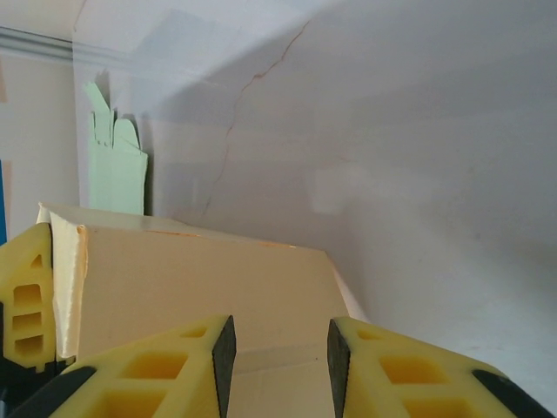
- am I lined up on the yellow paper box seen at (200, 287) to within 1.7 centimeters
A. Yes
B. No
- B
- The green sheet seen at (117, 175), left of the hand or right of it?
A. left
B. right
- A
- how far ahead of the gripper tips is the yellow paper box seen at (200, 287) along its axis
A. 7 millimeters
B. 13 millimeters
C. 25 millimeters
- C
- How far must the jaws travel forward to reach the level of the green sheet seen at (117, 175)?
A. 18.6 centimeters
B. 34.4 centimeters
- B
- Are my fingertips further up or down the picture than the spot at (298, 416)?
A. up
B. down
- A
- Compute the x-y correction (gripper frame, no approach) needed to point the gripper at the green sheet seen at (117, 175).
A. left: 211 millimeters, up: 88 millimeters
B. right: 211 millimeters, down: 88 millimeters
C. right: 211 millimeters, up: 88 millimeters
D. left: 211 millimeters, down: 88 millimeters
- D
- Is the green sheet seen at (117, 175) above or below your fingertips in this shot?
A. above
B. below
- A
